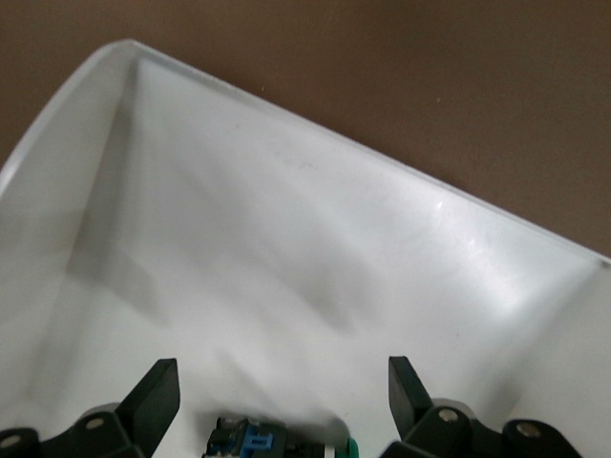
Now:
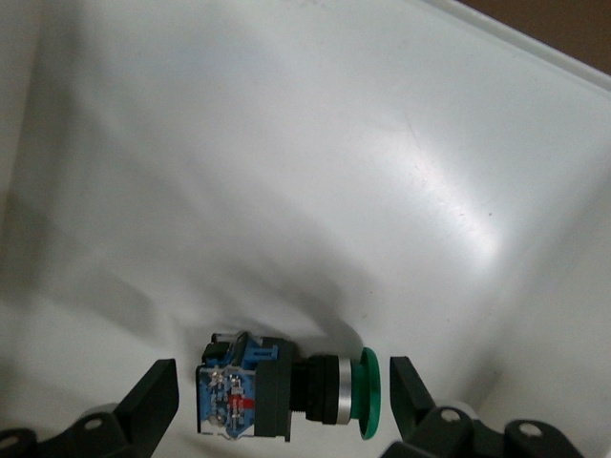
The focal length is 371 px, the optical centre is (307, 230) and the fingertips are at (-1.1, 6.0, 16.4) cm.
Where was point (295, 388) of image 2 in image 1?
out of view
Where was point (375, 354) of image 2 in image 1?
[357, 444]
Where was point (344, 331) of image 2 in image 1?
[334, 422]
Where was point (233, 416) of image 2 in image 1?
out of view
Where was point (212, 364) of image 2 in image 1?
[215, 451]
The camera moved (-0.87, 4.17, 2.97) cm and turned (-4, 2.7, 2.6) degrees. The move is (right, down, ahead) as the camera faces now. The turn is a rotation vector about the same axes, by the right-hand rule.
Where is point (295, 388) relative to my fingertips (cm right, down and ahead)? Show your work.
Same point in image 1: out of view, so can't triangulate
Depth by eye ≈ 15.9 cm
Right of the camera = (x − centre x) × depth ÷ focal length = (295 − 307) × 15.9 ÷ 371 = -0.5 cm
Down from the camera = (y − centre y) × depth ÷ focal length = (388 − 230) × 15.9 ÷ 371 = 6.8 cm
From the fingertips = (right, down, depth) − fingertips = (-0.5, 6.8, 15.9) − (-1.1, 6.0, 16.4) = (0.6, 0.8, -0.5) cm
Between the fingers? yes
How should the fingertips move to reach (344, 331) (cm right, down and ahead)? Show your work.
Same point in image 1: (334, 422)
Lens distortion: small
Corrected for the turn = (334, 422) rotated by (4, -2.7, -2.6) degrees = (324, 389)
Shift in y = 389 − 331 = 58 px
Pixels from centre = 389 − 230 = 159 px
Depth = (focal length × move down − pixels from centre × move ahead) ÷ shift = (371 × 4.17 − 159 × 2.97) ÷ 58 = (1547.07 − 472.23) ÷ 58 = 1074.84 ÷ 58 = 18.5 cm
Right of the camera = (x − centre x) × depth ÷ focal length = (344 − 307) × 18.5 ÷ 371 = 1.8 cm
Down from the camera = (y − centre y) × depth ÷ focal length = (331 − 230) × 18.5 ÷ 371 = 5.0 cm
From the fingertips = (right, down, depth) − fingertips = (1.8, 5.0, 18.5) − (-1.1, 6.0, 16.4) = (2.9, -1.0, 2.1) cm
Between the fingers? no
